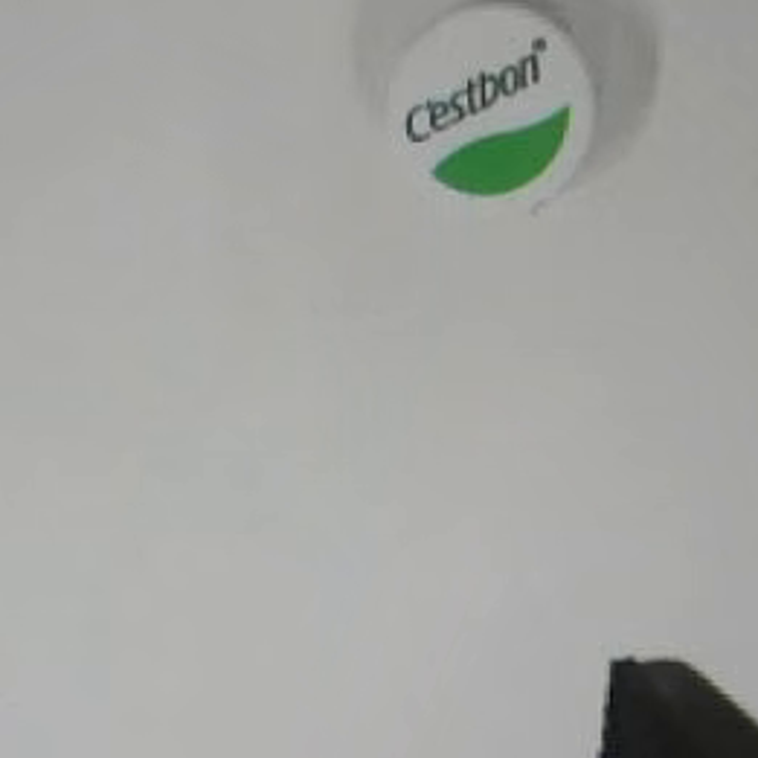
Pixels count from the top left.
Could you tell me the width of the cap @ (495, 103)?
About 0.030 m.

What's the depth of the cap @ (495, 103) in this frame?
About 0.206 m from the camera.

